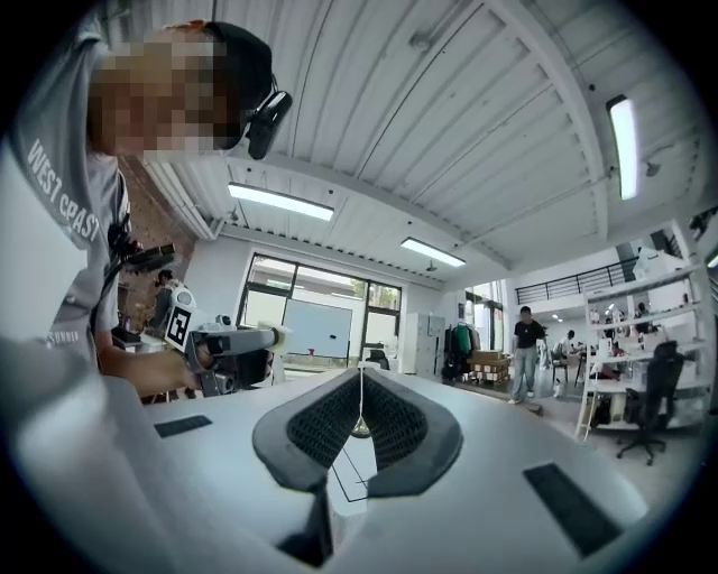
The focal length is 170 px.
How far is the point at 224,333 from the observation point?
0.625ft

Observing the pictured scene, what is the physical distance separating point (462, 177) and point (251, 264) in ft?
12.122

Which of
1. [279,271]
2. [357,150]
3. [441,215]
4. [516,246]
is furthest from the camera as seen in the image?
[279,271]

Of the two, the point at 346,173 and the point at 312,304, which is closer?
the point at 346,173

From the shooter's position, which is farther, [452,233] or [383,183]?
[452,233]

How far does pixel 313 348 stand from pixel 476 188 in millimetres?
3204

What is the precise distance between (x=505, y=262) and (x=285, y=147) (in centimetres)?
401.5

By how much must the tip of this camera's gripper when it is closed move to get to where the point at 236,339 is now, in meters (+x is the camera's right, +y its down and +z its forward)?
(-0.156, 0.017, 0.085)

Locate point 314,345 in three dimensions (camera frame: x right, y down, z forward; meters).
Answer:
(-0.759, 1.002, 2.738)

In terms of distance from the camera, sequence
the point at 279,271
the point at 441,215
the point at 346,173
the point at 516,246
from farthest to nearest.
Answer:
the point at 279,271
the point at 516,246
the point at 441,215
the point at 346,173

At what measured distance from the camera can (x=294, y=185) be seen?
6.026 feet

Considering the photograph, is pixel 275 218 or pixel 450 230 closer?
pixel 450 230

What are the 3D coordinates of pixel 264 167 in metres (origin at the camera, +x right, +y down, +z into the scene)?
(-0.965, -1.206, 1.381)

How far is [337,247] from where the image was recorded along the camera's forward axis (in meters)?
3.342

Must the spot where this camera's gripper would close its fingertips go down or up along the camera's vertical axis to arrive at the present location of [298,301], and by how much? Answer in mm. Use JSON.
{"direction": "down", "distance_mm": 191}

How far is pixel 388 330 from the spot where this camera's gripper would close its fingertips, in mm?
4128

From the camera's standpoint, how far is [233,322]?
2.643 m

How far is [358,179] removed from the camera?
1694 millimetres

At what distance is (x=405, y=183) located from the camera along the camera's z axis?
5.444 feet

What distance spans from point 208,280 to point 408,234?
3677 millimetres

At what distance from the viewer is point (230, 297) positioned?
2682mm

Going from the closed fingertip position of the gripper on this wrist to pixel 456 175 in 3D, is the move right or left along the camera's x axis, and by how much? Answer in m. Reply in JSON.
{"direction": "right", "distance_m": 0.999}

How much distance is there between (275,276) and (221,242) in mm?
1283

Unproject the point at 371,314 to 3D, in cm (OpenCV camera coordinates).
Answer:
(28.8, 65.5, 394.7)

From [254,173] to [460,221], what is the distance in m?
2.750

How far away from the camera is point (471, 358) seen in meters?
3.573

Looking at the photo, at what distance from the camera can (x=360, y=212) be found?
7.416 ft
